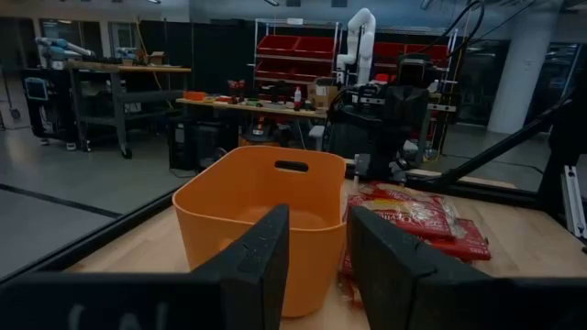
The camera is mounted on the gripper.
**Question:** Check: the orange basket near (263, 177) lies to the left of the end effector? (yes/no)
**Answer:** yes

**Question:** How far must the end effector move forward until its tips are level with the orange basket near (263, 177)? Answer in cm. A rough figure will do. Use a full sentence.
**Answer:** Counting only the direction the gripper points, the orange basket near (263, 177) is ahead of the jaw tips by 39 centimetres.

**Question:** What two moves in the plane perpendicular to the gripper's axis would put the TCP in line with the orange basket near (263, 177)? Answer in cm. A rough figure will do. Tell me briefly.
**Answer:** Shift 7 centimetres left and 14 centimetres down.

